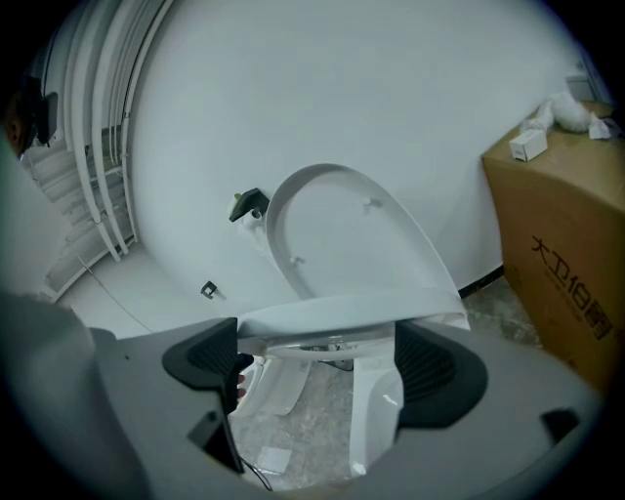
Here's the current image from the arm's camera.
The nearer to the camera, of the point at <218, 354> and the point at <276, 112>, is the point at <218, 354>.
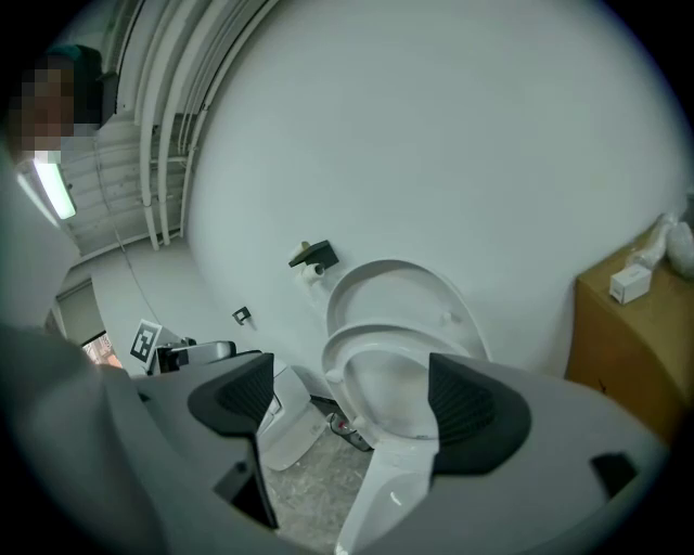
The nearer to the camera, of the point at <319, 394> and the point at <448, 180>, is the point at <448, 180>.
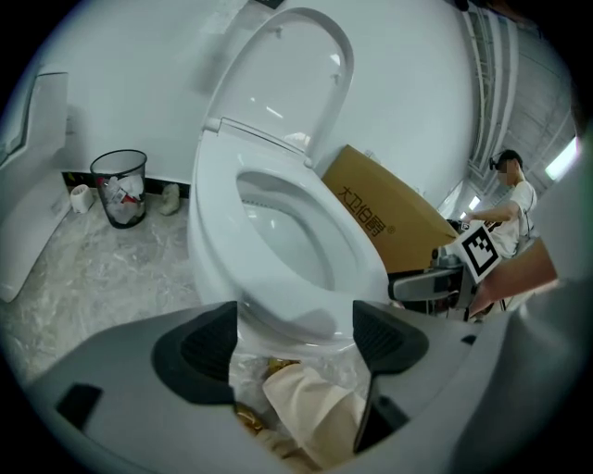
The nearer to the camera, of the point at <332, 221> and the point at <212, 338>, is the point at <212, 338>.
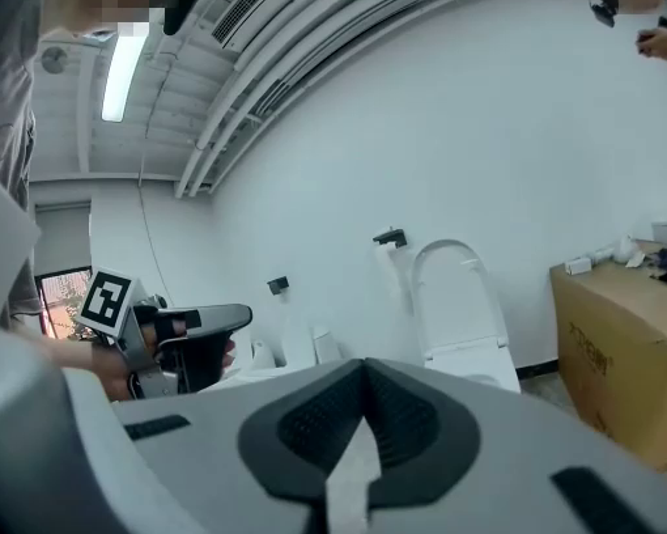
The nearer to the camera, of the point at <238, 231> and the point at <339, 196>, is the point at <339, 196>.
